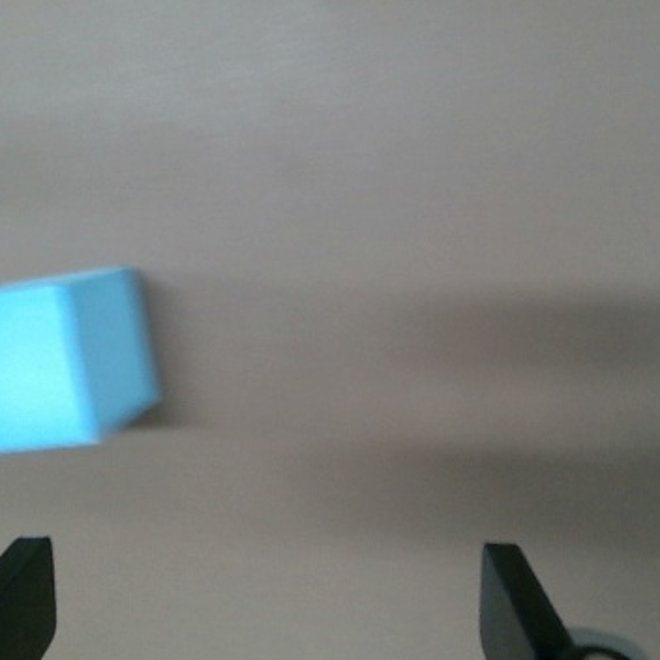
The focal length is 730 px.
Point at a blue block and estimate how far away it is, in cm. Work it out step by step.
Position in the image: (44, 364)
Edge pixels: (26, 281), (57, 447)
Size in the image = sqrt((57 - 26)^2 + (447 - 281)^2) = 169 px
True size: about 6.1 cm
Depth = focal length * true size / size in the image = 730 * 6.1 / 169 = 26.3 cm
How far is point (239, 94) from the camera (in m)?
0.30
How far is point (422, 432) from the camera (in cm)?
30.5
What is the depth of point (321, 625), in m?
0.33
